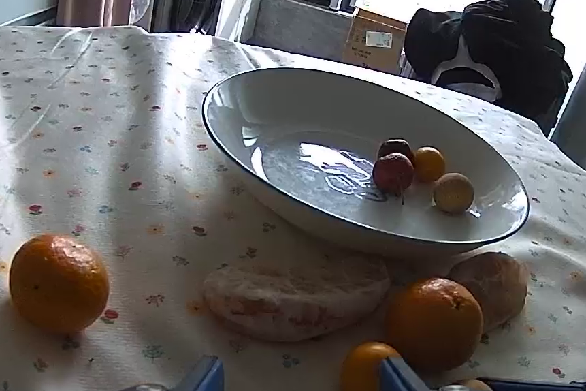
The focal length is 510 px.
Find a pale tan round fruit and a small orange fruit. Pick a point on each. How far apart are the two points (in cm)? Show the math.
Pale tan round fruit: at (452, 193), depth ≈ 30.8 cm
Small orange fruit: at (58, 281), depth ≈ 16.3 cm
Gap in the image plane ≈ 18.5 cm
Depth gap = 30.8 - 16.3 = 14.5 cm
Distance = sqrt(gap in the image plane^2 + depth gap^2) = sqrt(18.5^2 + 14.5^2) = 23.5 cm
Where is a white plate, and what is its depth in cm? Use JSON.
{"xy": [304, 134], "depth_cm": 34.5}
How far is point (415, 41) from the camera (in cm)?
119.4
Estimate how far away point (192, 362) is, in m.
0.189
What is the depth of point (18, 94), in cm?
31.9
